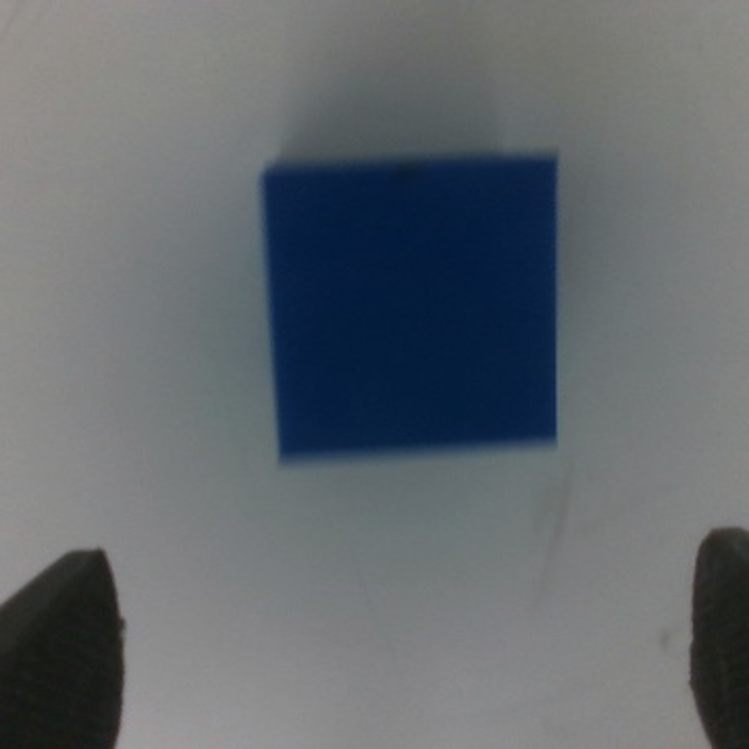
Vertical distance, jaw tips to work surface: 10.0 centimetres
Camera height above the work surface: 21.0 centimetres
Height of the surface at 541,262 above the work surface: 4.4 centimetres
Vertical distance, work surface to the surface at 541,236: 4.5 centimetres
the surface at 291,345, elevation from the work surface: 4.8 centimetres
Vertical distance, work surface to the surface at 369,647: 0.0 centimetres
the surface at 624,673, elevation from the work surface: 0.0 centimetres
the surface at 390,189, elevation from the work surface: 4.9 centimetres
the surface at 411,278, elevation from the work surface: 4.9 centimetres
